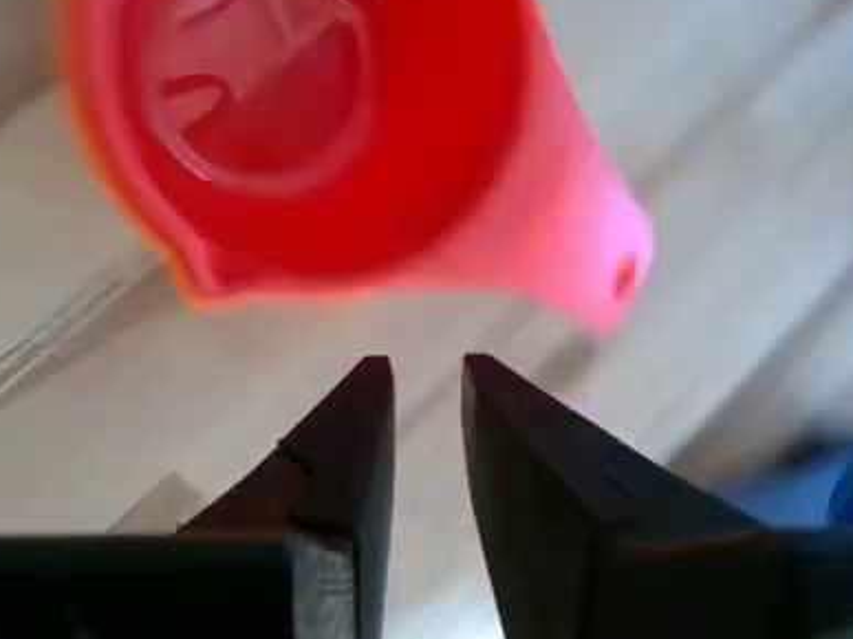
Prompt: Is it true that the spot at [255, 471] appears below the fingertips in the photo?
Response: yes

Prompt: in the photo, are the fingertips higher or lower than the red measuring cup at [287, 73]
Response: lower

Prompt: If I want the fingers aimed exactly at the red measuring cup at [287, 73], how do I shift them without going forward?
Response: left by 0.03 m and up by 0.04 m

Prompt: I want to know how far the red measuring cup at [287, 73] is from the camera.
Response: 0.16 m

